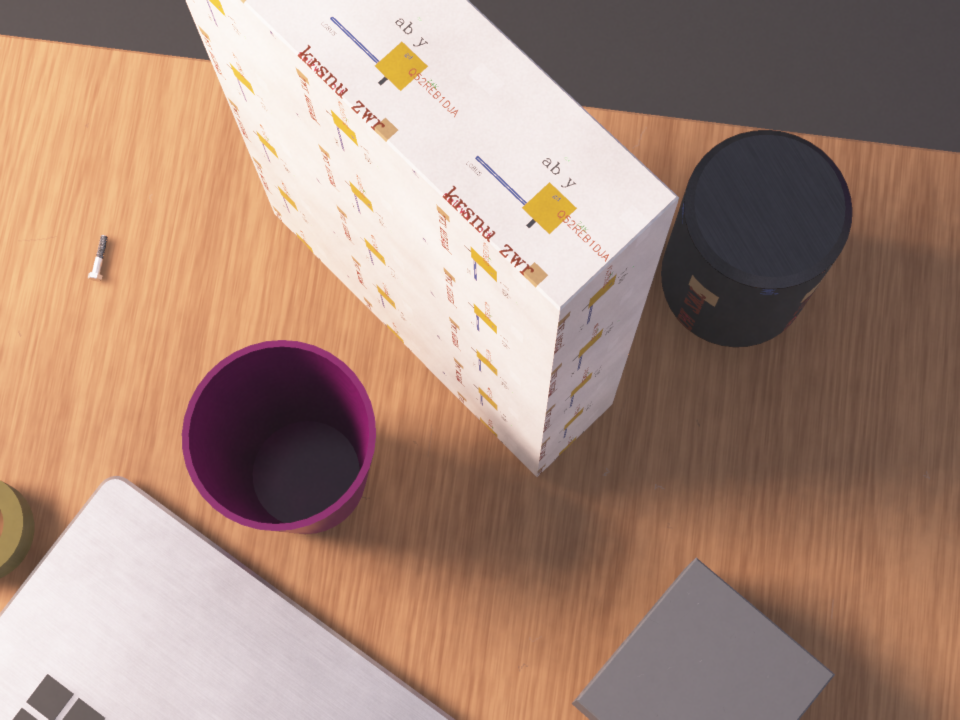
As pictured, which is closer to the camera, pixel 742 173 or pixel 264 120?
pixel 264 120

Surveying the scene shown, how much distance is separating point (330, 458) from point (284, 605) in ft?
0.247

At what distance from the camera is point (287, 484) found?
0.767 m

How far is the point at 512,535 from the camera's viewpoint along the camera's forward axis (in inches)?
30.06

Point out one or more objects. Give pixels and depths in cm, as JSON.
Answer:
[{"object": "can", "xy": [754, 237], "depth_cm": 68.4}, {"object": "cup", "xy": [280, 438], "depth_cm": 77.3}]

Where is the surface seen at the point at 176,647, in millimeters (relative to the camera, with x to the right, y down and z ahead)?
(-143, 136, 741)

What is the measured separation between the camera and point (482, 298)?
0.556m

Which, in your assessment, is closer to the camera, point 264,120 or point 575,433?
point 264,120

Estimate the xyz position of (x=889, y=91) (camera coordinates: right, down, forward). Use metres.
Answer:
(0.412, -0.270, 1.578)

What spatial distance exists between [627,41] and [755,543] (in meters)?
0.931

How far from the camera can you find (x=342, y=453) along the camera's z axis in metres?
0.770

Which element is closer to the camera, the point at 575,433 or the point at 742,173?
the point at 742,173

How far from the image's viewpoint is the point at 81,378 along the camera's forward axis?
0.785 metres

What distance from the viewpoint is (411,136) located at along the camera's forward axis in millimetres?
494

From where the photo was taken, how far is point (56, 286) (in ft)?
2.615

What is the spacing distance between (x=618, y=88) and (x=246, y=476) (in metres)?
0.924

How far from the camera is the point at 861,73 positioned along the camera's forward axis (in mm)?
1583

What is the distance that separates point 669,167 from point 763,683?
27.0cm
